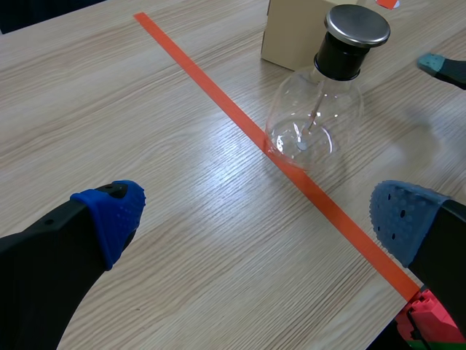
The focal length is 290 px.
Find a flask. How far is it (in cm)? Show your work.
Position in the image: (317, 107)
Opposite edges: (292, 74), (361, 97)
Span in the image = √((361 − 292)² + (97 − 74)²) = 73 px
Real span ≈ 6.8 cm
Distance = focal length × real span / span in the image = 290 × 6.8 / 73 = 27.0 cm
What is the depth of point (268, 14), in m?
0.357
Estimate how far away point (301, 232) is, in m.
0.288
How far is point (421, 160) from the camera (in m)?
0.336
